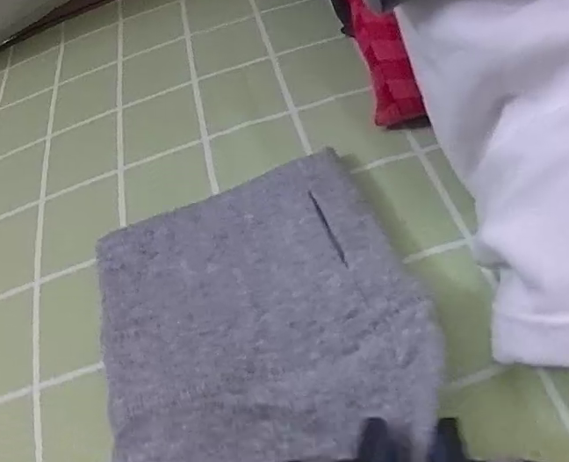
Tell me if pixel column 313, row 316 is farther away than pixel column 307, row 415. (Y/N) Y
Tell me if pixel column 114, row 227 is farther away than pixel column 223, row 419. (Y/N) Y
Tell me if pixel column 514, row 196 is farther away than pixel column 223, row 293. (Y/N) N
